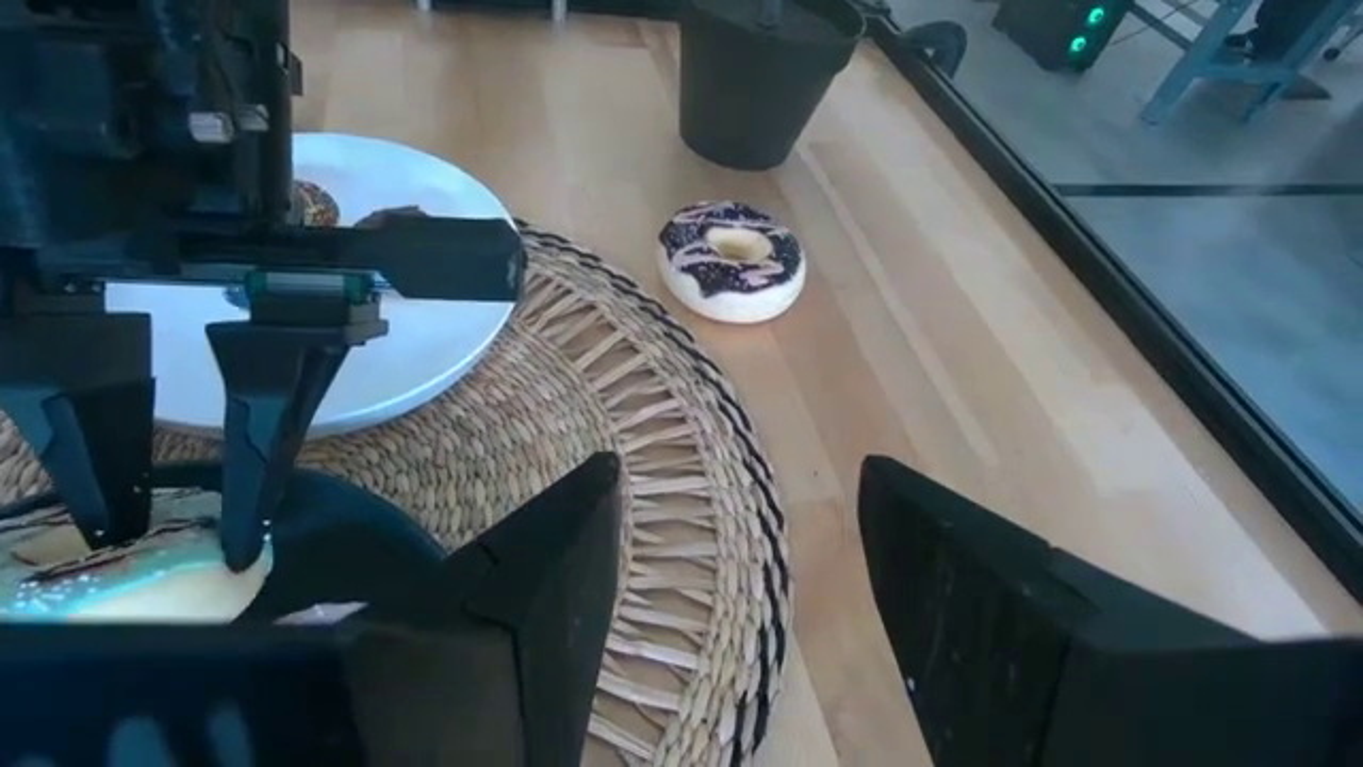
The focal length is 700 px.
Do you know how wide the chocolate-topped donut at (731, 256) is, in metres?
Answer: 0.078 metres.
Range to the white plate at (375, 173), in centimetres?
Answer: 37.4 centimetres.
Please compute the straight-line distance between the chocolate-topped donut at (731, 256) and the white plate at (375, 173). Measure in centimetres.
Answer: 19.8 centimetres.
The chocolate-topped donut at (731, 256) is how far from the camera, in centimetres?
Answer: 37.7 centimetres.
